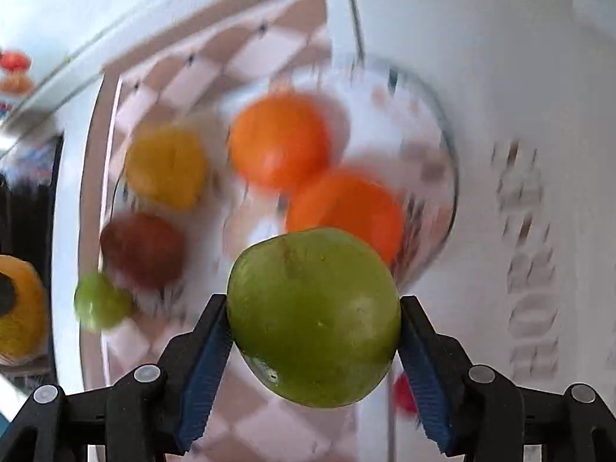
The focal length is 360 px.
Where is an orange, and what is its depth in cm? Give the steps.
Pixel: (277, 143)
Endpoints: (234, 169), (322, 118)
Size in the image = √((322 − 234)² + (169 − 118)²) = 102 px
Physical size ≈ 5.9 cm
Depth = focal length × physical size / size in the image = 360 × 5.9 / 102 = 20.8 cm
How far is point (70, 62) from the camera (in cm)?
37.3
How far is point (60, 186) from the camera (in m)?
0.400
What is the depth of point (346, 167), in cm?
22.7
